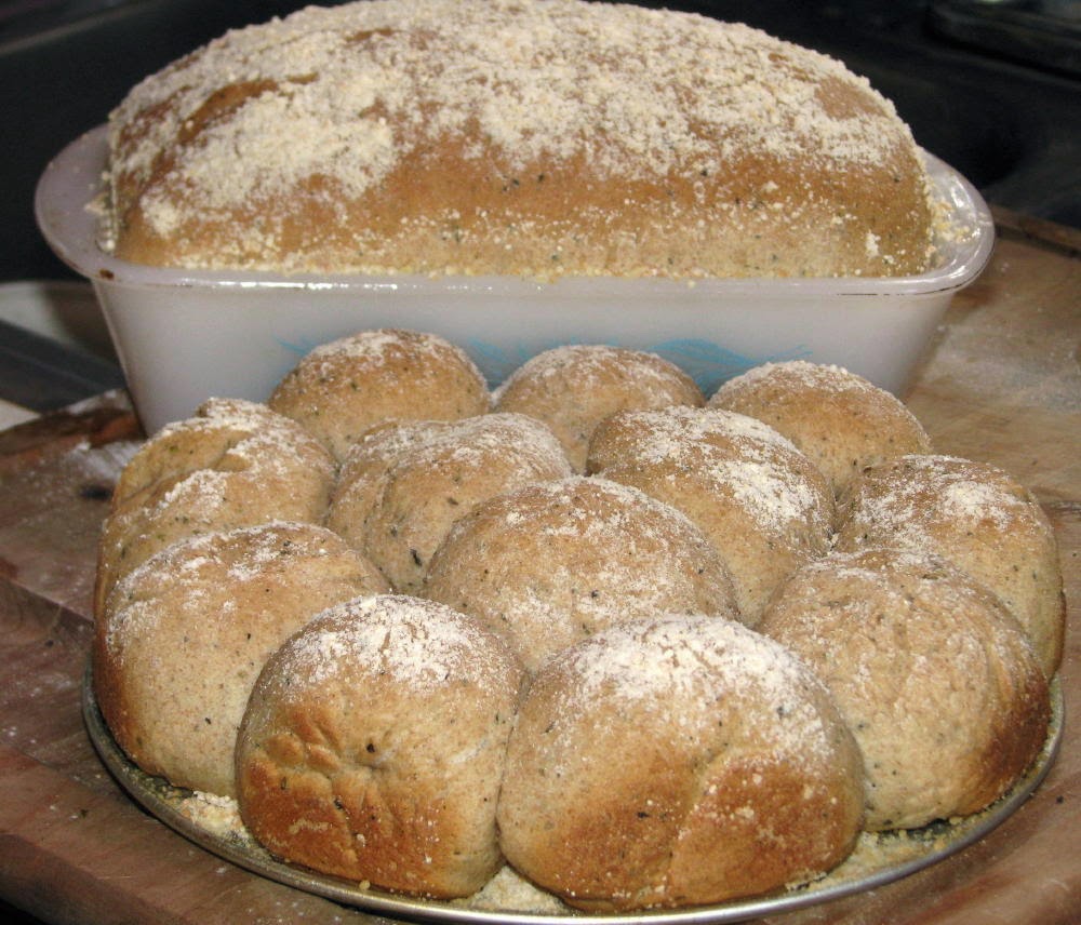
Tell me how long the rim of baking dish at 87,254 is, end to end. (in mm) 272 mm
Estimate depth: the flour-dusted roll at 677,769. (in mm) 392 mm
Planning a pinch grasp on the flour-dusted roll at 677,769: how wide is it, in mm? 72 mm
